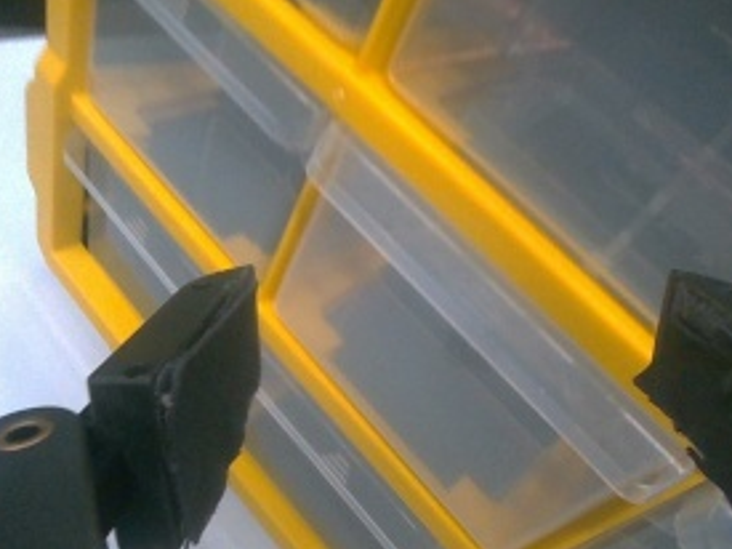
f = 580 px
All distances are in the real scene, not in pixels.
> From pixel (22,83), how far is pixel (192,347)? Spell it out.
forty-two centimetres
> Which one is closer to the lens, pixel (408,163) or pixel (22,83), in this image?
pixel (408,163)
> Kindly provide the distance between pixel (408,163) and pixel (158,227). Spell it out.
thirteen centimetres
